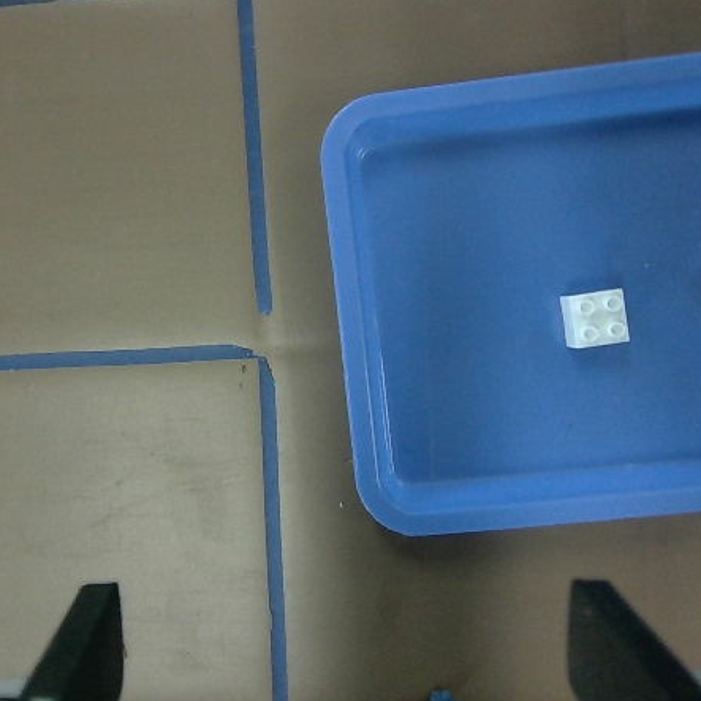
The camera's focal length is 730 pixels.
Along the viewing direction, how far away is the blue tray at [486, 200]?
=> 18.4 inches
Not the length, the width: how wide is the white block at [595, 322]?
=> 1.4 inches
Quick one: depth of the white block at [595, 322]?
=> 17.5 inches
